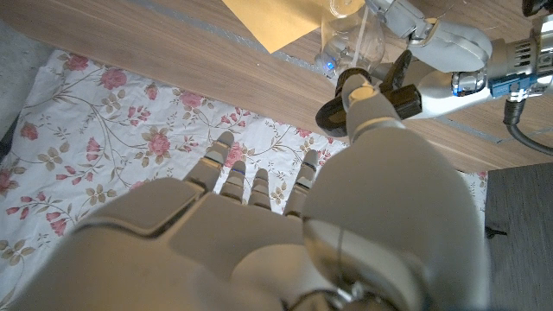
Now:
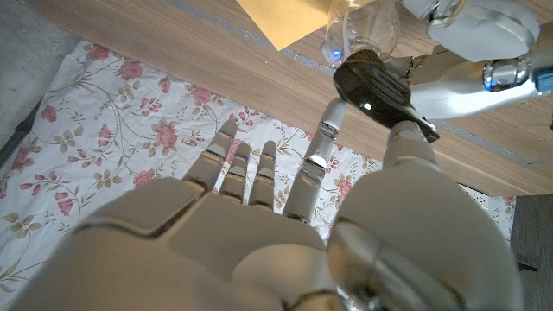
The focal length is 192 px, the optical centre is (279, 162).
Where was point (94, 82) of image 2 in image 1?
[75, 94]
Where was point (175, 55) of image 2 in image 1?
[163, 61]
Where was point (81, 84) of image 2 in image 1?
[61, 97]
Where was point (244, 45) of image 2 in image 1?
[235, 49]
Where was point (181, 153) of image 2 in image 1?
[175, 160]
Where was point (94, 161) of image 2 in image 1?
[85, 177]
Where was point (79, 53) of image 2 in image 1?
[55, 63]
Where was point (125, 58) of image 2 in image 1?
[106, 66]
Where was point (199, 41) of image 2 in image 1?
[188, 46]
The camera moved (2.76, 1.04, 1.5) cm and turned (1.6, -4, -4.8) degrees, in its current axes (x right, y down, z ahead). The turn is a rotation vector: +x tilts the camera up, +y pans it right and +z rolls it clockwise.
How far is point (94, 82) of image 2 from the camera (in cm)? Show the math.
Match in image 1: (75, 94)
Lens distortion: small, but non-square pixels can throw off triangulation
Depth ≈ 53.6 cm
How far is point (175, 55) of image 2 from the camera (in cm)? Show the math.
Match in image 1: (163, 61)
Lens distortion: small, but non-square pixels can throw off triangulation
Depth ≈ 48.7 cm
